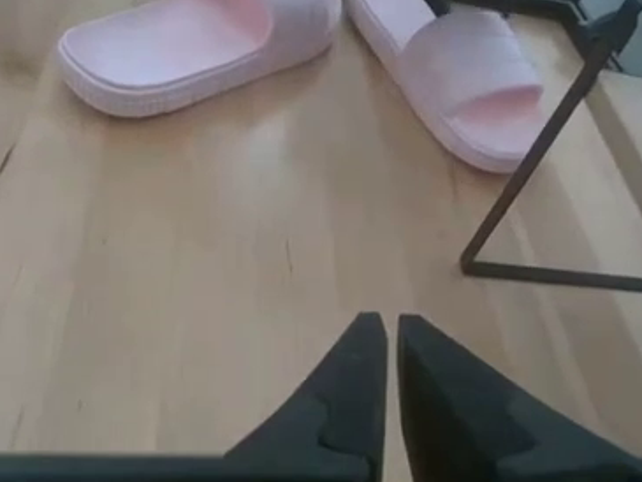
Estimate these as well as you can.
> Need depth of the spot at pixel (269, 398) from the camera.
0.275 metres
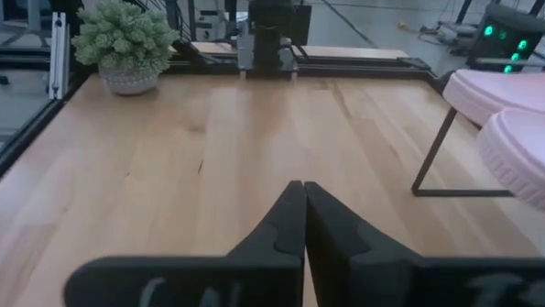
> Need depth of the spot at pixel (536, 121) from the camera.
0.190 metres
